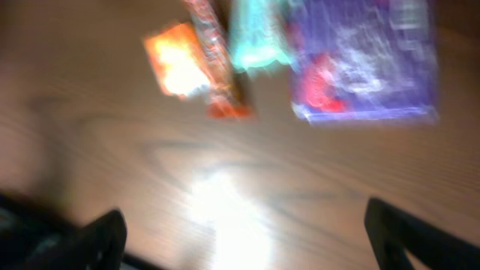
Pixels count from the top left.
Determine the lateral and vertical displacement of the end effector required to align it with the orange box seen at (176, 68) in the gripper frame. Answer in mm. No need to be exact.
72 millimeters left, then 24 millimeters up
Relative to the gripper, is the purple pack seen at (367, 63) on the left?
no
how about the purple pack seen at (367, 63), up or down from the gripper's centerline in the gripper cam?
up
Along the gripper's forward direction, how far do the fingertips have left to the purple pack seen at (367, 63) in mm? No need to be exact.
approximately 149 millimeters
